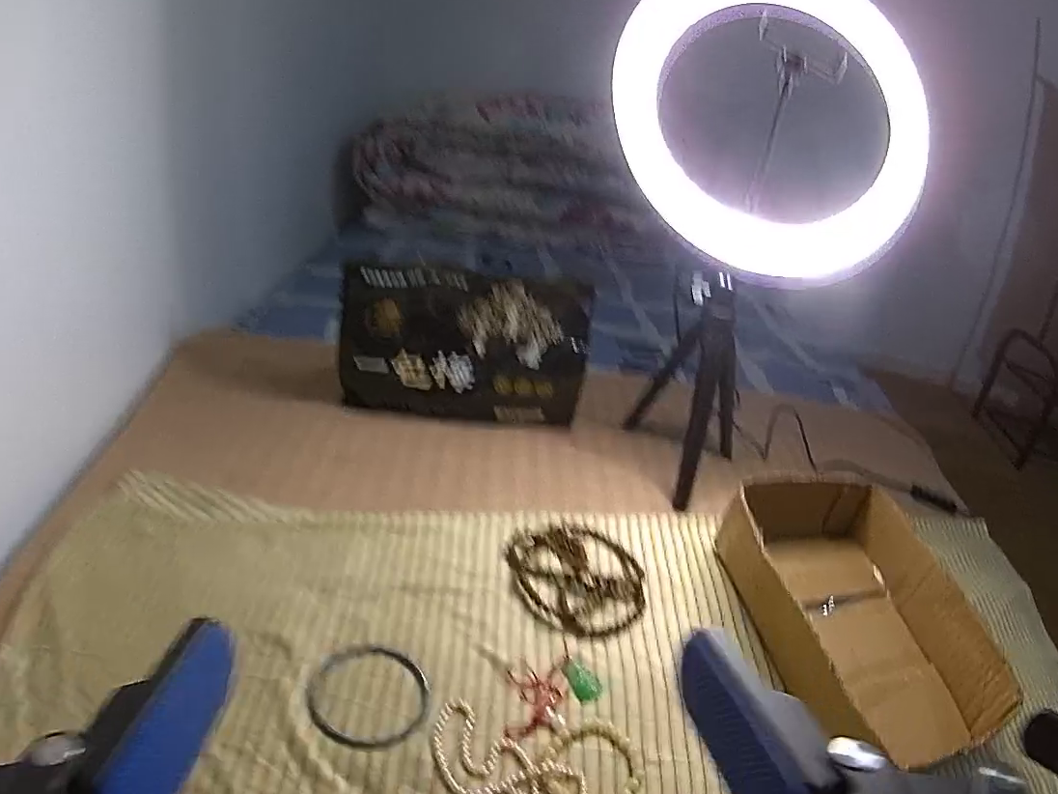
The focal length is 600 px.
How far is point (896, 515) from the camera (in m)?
0.408
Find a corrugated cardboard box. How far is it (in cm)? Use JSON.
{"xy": [868, 633], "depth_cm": 37.2}
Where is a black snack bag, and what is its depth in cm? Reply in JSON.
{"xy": [438, 341], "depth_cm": 54.8}
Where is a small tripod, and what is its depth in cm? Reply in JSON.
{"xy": [712, 332], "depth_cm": 46.9}
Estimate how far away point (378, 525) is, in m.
0.449
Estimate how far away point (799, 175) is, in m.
0.364
